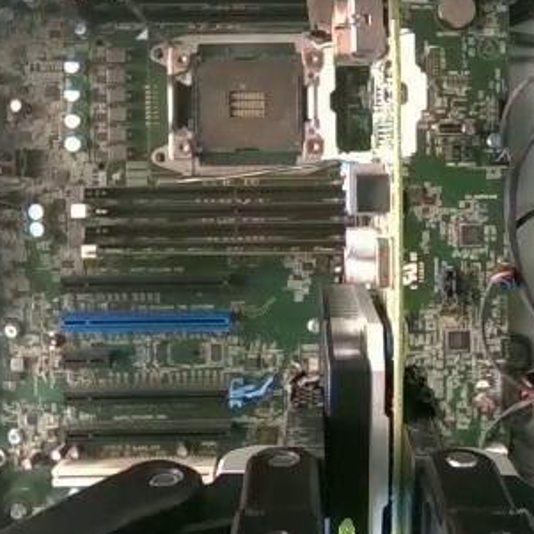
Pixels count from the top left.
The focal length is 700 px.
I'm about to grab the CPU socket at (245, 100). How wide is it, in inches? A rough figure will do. 3 inches
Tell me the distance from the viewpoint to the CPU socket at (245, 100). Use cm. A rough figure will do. 38 centimetres
